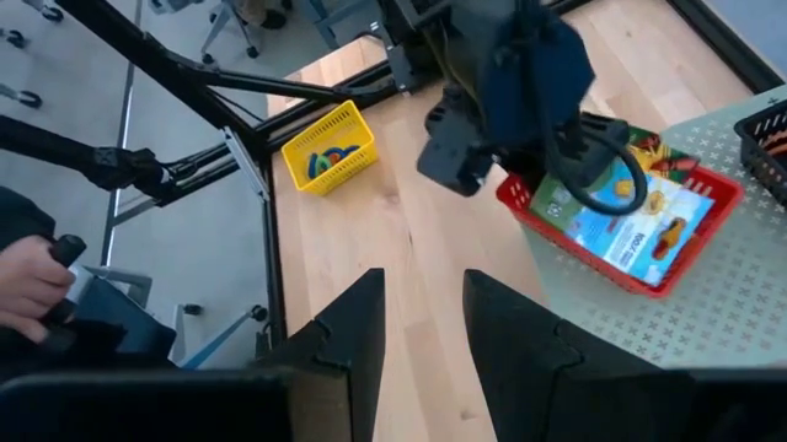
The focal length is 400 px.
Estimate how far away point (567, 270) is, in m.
0.373
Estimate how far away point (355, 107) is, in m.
0.677
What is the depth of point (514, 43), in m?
0.205
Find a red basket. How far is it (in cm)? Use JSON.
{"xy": [726, 190], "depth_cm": 26.5}
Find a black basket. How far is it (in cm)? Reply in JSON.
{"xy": [764, 124], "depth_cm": 31.8}
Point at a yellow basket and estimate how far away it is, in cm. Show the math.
Location: (340, 129)
Edges: (292, 176), (367, 126)
Span in pixels = sqrt((367 - 292)^2 + (176 - 126)^2) = 90 px
Actual span ≈ 15.5 cm
Distance from the camera = focal length * actual span / span in pixels = 400 * 15.5 / 90 = 68.9 cm
